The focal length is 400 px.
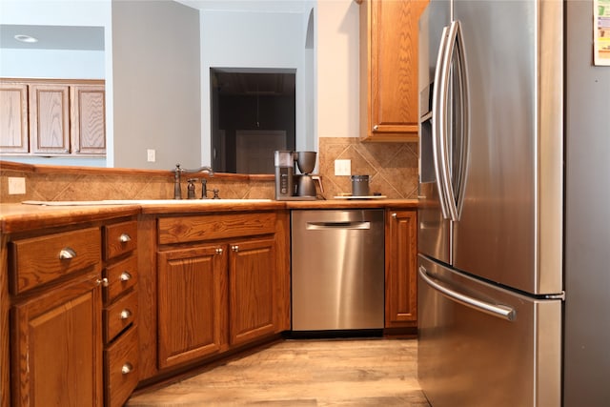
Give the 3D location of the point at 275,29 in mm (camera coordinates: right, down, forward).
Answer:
(-287, -1722, 3945)

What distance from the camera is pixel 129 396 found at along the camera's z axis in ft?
5.25

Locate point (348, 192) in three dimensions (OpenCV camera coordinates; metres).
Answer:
(0.32, -0.08, 2.97)

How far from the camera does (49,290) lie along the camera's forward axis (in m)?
1.05

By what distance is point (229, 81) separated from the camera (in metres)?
5.56

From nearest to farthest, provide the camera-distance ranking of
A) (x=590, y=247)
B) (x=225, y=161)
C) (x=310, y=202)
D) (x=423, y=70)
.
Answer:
1. (x=590, y=247)
2. (x=423, y=70)
3. (x=310, y=202)
4. (x=225, y=161)

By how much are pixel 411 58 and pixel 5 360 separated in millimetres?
2586

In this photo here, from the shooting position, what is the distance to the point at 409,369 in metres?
2.07

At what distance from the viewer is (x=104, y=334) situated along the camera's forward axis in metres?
1.41

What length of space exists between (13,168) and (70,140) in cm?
291

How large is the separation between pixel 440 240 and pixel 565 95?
651 mm

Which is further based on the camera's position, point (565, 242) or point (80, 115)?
point (80, 115)

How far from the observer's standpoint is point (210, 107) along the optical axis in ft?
13.1

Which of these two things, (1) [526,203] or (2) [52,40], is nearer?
(1) [526,203]

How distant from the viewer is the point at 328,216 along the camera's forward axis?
243 centimetres

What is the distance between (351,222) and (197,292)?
39.6 inches

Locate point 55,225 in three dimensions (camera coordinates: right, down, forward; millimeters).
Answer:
(-665, 58, 1066)

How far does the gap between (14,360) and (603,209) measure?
1.43 metres

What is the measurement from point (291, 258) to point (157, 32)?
2.69 meters

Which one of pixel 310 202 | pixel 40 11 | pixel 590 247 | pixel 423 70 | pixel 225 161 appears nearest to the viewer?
pixel 590 247

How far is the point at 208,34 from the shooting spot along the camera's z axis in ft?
13.0

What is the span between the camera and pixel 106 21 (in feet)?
11.6

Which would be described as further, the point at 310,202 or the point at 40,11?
the point at 40,11
